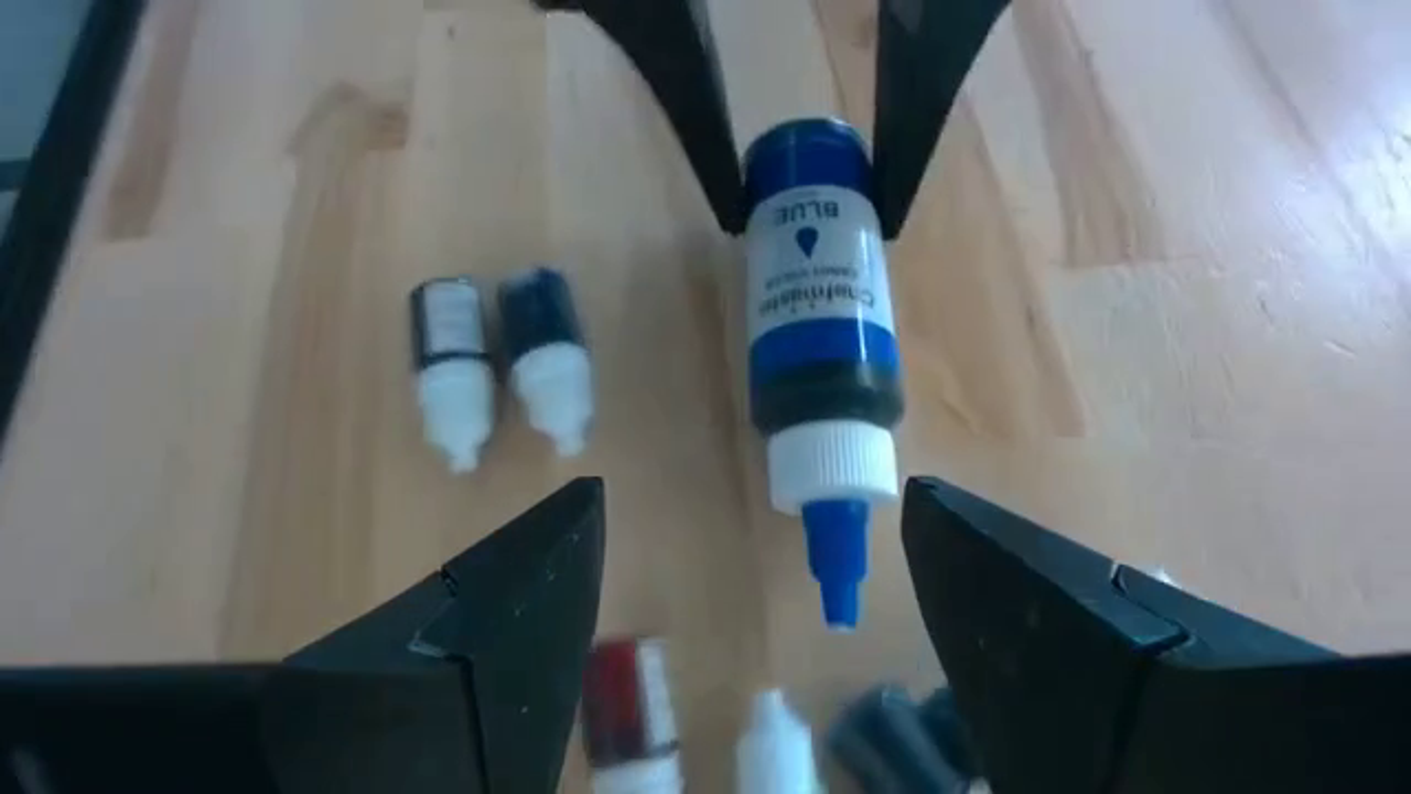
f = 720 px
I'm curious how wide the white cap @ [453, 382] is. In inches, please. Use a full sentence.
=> The estimated width of the white cap @ [453, 382] is 0.6 in.
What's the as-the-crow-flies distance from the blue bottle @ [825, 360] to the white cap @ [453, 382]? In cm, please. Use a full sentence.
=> The Euclidean distance from the blue bottle @ [825, 360] to the white cap @ [453, 382] measures 8.9 cm.
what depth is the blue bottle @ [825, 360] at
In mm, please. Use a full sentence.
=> From the viewpoint of this photo, the blue bottle @ [825, 360] is 136 mm away.
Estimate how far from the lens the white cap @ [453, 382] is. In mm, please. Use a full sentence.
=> The white cap @ [453, 382] sits 171 mm from the camera.
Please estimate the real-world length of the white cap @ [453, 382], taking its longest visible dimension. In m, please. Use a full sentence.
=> Taking its longest dimension, the white cap @ [453, 382] measures about 0.026 m.
